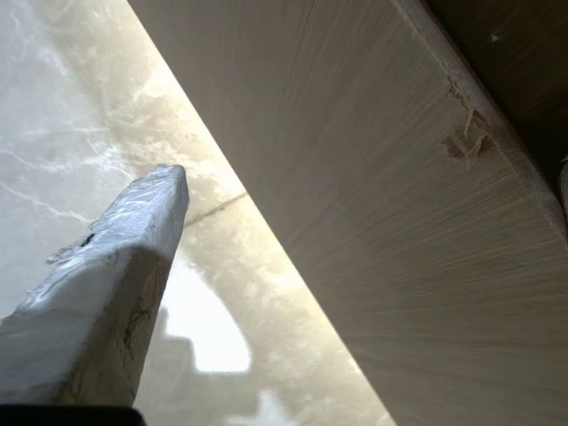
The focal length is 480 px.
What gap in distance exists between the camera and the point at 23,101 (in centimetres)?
54.1

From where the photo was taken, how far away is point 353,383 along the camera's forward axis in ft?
1.655

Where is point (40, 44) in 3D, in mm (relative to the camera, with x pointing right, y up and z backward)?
(-273, 190, -560)

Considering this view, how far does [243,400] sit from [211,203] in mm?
210

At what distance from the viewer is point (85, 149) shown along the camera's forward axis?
1.755ft

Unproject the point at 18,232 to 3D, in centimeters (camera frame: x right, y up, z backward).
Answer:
(-26.5, -2.0, -50.4)

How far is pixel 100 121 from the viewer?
54.5cm

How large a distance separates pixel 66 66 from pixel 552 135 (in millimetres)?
559

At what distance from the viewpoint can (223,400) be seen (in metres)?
0.484

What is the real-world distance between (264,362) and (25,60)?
0.425 meters

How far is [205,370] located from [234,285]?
0.090 meters

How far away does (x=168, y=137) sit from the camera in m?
0.550

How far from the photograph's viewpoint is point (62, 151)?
1.743 ft

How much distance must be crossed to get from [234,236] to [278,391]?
170mm

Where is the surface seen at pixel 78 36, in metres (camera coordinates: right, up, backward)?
(-0.235, 0.204, -0.569)

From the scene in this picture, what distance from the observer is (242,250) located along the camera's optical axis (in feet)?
1.725

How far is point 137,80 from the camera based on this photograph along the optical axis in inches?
22.17

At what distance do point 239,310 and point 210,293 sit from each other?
0.036 m
